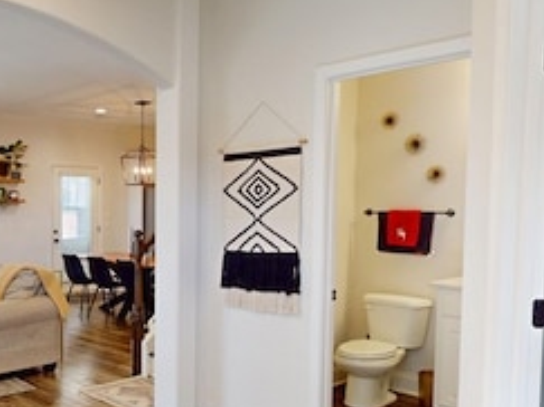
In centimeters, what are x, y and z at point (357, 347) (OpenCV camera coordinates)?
(51, 95, 431)

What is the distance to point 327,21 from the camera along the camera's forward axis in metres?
3.39

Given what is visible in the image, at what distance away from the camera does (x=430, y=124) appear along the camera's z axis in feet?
15.2

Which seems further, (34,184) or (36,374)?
(34,184)

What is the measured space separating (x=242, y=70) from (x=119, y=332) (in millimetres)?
3848

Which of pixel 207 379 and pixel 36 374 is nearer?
pixel 207 379

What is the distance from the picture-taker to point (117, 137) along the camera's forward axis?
9540 mm

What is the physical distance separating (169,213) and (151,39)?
3.21 feet

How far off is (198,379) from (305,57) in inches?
76.1

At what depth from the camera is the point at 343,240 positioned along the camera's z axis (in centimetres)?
487

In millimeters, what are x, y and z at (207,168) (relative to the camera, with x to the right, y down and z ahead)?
(-408, -205, 3818)

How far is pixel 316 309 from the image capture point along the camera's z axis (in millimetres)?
3409

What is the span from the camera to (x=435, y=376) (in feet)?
14.1

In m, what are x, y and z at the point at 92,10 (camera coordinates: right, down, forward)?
(-0.93, -1.00, 3.21)

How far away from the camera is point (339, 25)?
3354 millimetres

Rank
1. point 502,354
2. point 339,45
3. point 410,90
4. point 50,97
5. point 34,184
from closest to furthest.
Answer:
point 502,354, point 339,45, point 410,90, point 50,97, point 34,184

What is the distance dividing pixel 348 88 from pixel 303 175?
1.59m

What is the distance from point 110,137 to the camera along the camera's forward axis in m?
9.44

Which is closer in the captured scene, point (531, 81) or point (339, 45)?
point (531, 81)

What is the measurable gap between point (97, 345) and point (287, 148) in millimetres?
3421

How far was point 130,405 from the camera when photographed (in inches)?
162

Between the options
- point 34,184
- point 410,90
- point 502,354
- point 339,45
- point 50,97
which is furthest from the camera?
point 34,184

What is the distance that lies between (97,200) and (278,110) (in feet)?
20.7
